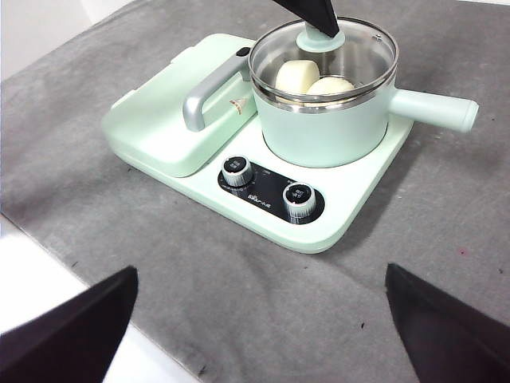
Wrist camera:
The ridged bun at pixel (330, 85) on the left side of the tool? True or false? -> false
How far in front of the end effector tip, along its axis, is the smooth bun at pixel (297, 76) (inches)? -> approximately 12.5 inches
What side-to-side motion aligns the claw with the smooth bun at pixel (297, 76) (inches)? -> right 1.6 inches
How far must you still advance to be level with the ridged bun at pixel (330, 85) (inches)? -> approximately 12.0 inches
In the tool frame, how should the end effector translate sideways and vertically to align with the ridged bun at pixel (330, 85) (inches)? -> right 3.0 inches, up 1.4 inches
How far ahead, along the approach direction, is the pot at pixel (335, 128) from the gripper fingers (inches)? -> approximately 10.0 inches
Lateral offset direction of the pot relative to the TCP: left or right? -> right
